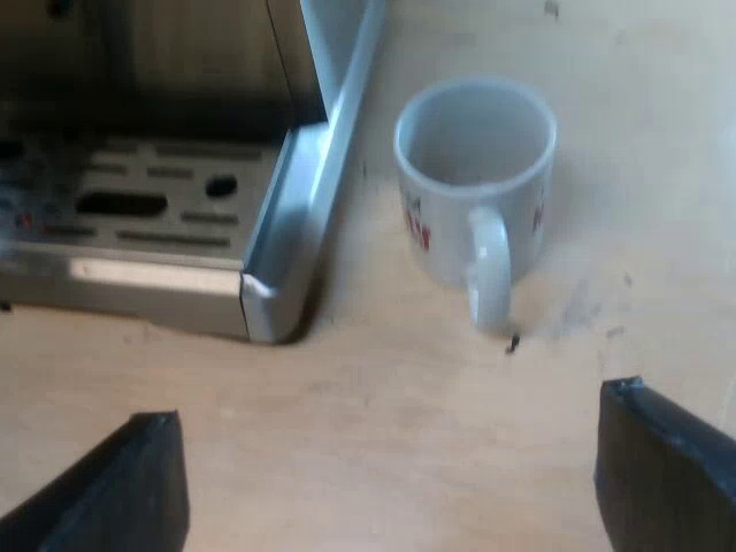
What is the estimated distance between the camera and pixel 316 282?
427mm

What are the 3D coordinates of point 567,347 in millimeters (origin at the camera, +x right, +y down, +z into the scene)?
(104, 32, 386)

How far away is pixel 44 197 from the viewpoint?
413mm

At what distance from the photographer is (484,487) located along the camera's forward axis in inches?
13.83

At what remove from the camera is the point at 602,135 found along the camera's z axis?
0.47 m

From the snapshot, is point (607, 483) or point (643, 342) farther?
point (643, 342)

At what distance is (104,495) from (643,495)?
6.8cm

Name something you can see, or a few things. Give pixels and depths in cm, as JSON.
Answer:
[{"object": "slotted metal drip tray", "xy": [173, 207], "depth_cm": 39.7}, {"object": "mug", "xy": [478, 173], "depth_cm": 42.3}]

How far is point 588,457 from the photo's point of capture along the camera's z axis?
0.35 metres

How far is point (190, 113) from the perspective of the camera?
0.44 meters

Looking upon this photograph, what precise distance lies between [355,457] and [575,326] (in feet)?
0.46

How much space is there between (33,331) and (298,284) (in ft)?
0.57

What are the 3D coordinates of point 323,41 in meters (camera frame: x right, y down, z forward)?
(-0.031, -0.142, 0.407)

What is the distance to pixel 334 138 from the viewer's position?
0.42m

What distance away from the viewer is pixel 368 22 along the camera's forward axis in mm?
488

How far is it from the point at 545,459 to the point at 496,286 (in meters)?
0.09

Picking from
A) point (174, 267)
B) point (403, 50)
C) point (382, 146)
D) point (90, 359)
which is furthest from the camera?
point (403, 50)

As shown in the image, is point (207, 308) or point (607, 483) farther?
point (207, 308)
